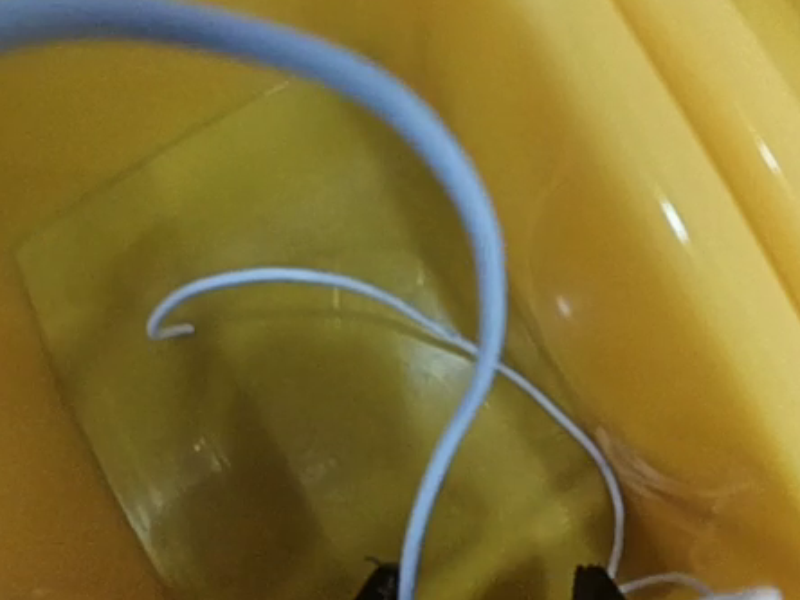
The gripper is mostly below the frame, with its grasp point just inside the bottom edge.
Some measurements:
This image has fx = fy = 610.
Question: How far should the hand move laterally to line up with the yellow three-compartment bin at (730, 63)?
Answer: 23 millimeters right

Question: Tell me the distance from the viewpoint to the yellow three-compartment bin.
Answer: 53 millimeters

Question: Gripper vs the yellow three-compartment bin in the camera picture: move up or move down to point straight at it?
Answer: up

